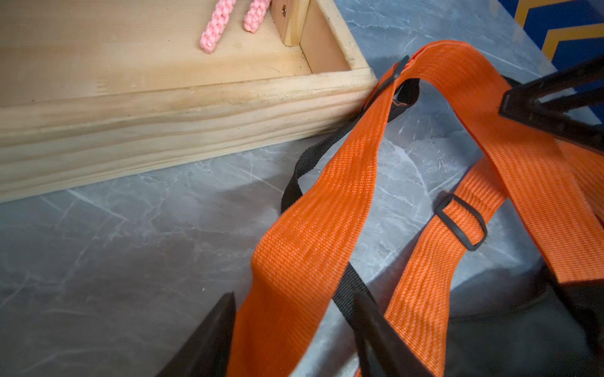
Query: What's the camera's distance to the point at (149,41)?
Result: Around 17.6 centimeters.
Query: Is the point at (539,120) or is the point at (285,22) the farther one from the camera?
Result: The point at (285,22) is more distant.
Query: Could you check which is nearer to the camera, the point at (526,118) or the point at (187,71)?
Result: That's the point at (526,118).
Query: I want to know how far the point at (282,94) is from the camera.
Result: Maybe 13.1 centimeters.
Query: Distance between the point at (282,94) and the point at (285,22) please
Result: Somewhere around 11.5 centimeters.
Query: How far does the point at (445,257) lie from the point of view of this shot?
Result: The camera is 17.4 centimeters from the point at (445,257).
